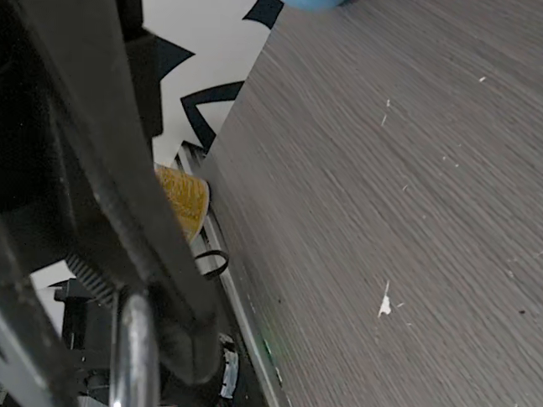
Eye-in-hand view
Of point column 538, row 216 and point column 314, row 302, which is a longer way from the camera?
point column 314, row 302
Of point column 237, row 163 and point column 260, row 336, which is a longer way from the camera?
point column 237, row 163
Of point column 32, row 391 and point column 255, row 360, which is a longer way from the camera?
point column 255, row 360
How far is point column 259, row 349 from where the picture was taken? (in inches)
roughly 17.8 inches
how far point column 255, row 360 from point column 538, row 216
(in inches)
roughly 8.8 inches
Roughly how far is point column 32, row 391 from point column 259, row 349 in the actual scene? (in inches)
roughly 15.2 inches
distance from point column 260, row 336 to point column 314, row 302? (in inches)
roughly 2.6 inches
